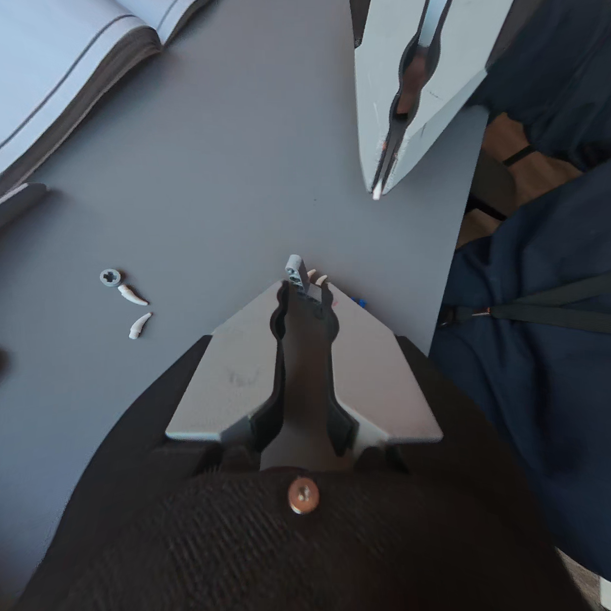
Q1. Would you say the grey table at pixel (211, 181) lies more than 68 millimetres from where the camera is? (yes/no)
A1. Yes.

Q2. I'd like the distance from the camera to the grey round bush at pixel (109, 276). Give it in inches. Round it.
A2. About 5 inches.

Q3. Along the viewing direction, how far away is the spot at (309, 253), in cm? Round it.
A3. About 17 centimetres.

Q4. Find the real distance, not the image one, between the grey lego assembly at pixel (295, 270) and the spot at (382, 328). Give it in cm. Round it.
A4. About 6 centimetres.

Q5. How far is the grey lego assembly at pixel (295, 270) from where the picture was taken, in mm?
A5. About 136 millimetres.

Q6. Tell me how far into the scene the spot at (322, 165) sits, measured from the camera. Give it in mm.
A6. About 187 millimetres.

